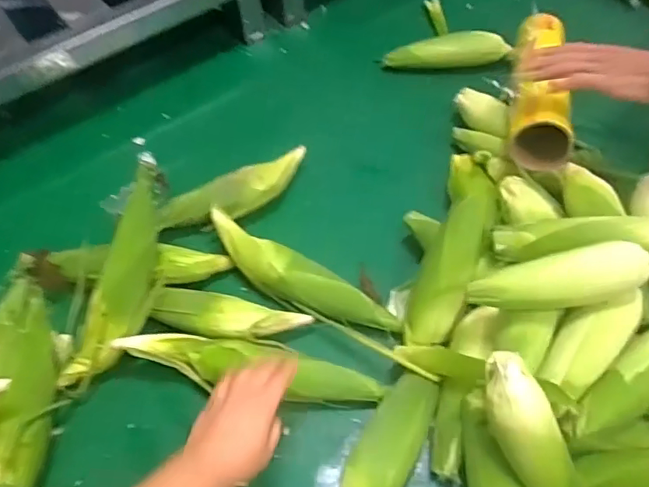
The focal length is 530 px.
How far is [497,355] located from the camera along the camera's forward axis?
54.1 cm

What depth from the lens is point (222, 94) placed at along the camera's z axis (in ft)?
3.503

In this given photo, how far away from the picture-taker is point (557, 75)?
0.716 metres

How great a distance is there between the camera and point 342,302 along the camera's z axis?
29.00 inches

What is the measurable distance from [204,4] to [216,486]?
932mm

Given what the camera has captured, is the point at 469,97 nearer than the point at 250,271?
No

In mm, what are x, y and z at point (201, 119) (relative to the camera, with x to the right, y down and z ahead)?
(-248, -250, 1058)

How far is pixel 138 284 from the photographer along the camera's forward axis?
725 millimetres

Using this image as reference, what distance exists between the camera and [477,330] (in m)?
0.693

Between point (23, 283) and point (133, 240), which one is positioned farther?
point (23, 283)

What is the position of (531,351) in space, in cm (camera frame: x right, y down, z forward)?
(24.5, 12.7, 62.1)

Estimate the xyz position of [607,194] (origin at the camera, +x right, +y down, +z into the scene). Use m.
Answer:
(0.396, -0.069, 0.736)

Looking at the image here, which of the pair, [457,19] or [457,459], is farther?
[457,19]

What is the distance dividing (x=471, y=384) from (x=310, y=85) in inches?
27.99

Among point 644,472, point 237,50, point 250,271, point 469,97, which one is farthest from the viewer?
point 237,50

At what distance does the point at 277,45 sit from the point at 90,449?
2.822 ft

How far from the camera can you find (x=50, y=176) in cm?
100.5

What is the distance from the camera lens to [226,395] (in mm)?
557

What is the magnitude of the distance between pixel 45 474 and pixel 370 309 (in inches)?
19.09

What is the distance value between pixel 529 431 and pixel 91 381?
21.95 inches

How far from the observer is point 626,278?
58.5 cm

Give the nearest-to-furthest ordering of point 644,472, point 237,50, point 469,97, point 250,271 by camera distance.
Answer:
point 644,472 < point 250,271 < point 469,97 < point 237,50

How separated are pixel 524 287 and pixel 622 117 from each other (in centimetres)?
55.0
